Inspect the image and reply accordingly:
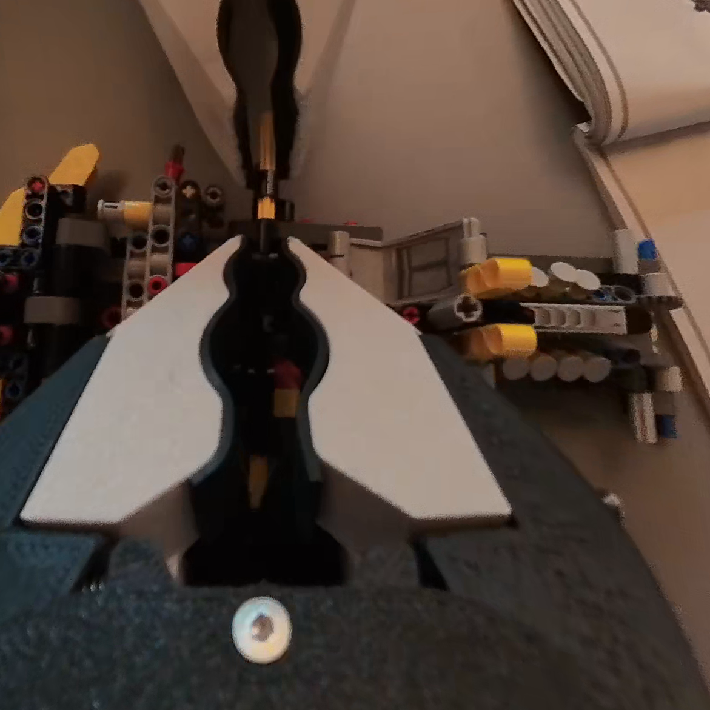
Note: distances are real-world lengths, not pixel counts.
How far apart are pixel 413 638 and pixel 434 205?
0.17 meters

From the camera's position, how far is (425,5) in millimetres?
206

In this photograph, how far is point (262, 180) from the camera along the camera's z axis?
5.21 inches

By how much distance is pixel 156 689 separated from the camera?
47 millimetres

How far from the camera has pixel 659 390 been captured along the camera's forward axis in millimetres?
183

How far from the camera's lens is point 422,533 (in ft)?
0.23

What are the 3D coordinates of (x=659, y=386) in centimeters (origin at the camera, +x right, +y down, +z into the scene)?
(9.5, 0.7, 18.2)

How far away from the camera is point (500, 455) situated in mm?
79

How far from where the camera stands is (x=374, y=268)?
6.37 inches

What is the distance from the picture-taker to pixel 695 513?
0.656ft

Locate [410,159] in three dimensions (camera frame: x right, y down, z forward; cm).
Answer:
(2.0, -8.1, 19.5)

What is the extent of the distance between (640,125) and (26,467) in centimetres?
23.1

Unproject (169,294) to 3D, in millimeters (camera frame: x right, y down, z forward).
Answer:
(-41, -14, 100)

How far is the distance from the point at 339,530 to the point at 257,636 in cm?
2.3

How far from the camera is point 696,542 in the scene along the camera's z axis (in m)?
0.20
